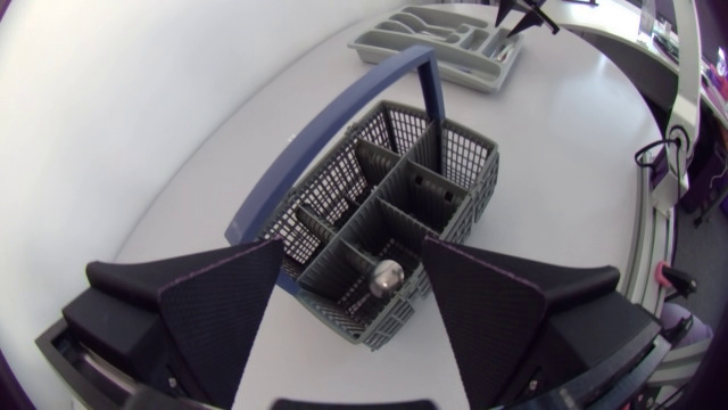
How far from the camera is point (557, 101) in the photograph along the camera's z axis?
36.3 centimetres

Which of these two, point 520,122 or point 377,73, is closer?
point 377,73

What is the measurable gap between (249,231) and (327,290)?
0.148 metres

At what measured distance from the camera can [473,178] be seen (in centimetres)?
28.7

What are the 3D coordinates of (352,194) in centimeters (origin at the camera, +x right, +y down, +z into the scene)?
(-0.2, 1.0, 33.1)

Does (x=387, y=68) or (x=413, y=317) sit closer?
(x=387, y=68)

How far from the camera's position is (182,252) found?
16.25 inches

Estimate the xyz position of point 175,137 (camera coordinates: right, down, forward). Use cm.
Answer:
(-45.2, -12.4, 53.5)

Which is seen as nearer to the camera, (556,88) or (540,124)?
(540,124)

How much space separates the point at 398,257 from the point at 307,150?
21.0 cm

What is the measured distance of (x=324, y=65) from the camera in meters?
0.625

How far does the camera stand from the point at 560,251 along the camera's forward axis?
24.4cm

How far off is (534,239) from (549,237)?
25mm

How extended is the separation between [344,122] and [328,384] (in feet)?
0.949

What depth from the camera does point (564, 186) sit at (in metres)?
0.283

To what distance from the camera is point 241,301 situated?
7.0 centimetres

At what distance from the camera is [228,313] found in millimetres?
62
